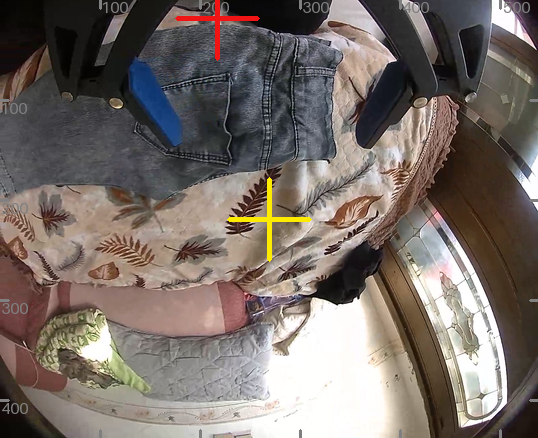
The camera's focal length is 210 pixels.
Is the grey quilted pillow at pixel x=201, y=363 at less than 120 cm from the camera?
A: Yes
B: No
A
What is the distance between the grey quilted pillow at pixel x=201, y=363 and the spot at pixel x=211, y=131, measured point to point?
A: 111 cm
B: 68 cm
B
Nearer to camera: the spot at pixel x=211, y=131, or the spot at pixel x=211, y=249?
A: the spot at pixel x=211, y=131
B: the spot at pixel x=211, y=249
A
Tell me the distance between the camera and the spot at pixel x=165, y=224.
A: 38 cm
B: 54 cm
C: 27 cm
A
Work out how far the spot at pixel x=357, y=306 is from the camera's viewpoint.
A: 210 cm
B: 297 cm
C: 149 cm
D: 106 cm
D
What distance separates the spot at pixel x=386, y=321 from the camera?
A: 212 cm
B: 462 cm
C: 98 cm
C
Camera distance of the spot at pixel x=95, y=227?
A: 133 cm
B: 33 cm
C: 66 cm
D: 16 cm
B
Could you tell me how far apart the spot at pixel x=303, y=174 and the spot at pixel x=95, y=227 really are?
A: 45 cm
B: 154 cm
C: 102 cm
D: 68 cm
A
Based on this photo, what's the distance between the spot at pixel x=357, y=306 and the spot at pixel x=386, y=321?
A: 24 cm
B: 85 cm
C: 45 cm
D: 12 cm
A
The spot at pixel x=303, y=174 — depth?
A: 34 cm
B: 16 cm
A
